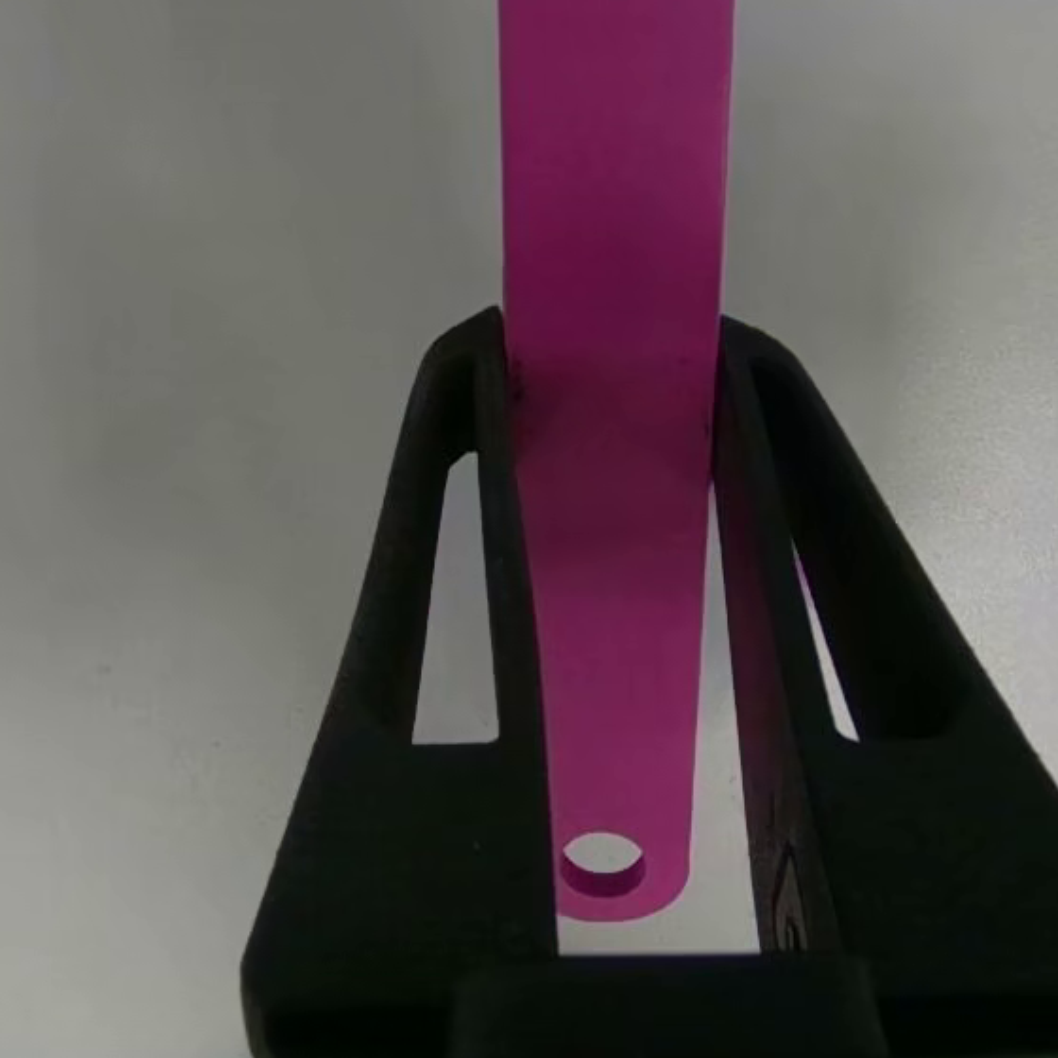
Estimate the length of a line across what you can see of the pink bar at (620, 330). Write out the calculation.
Real size ≈ 2.0 cm
Opposite edges: (505, 330), (718, 330)
Size in pixels = 718 − 505 = 213 px
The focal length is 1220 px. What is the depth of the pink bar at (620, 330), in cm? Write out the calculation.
Depth = focal length × real size ÷ size in pixels = 1220 × 2.0 ÷ 213 = 11.5 cm
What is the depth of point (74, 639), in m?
0.16
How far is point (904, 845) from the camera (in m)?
0.07
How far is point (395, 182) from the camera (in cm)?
14.4
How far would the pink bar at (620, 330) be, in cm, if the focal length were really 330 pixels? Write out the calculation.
Depth = focal length × real size ÷ size in pixels = 330 × 2.0 ÷ 213 = 3.1 cm
